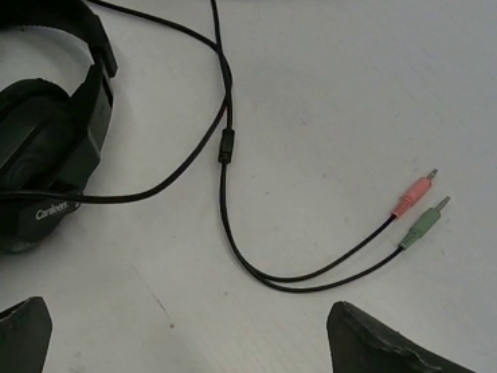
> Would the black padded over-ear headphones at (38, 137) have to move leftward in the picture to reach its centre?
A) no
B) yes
A
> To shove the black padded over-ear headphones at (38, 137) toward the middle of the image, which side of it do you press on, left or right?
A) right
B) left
B
